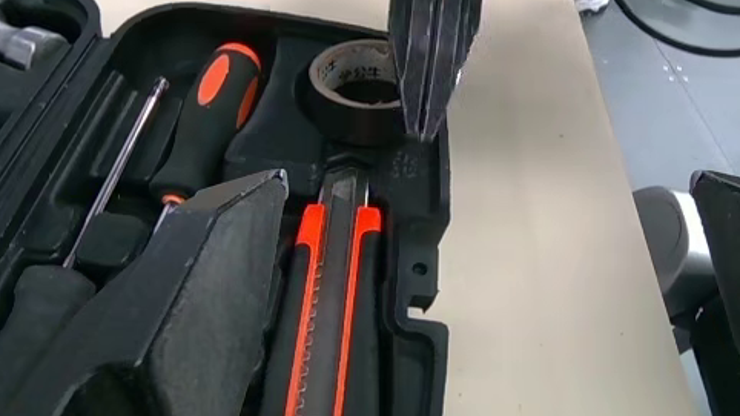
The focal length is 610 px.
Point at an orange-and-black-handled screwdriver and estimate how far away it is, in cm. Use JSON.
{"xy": [218, 103], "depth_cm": 23.5}
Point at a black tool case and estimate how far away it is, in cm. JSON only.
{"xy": [120, 407], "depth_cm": 5.8}
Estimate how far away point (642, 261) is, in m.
0.249
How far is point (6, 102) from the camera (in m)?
0.221
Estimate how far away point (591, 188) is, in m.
0.271
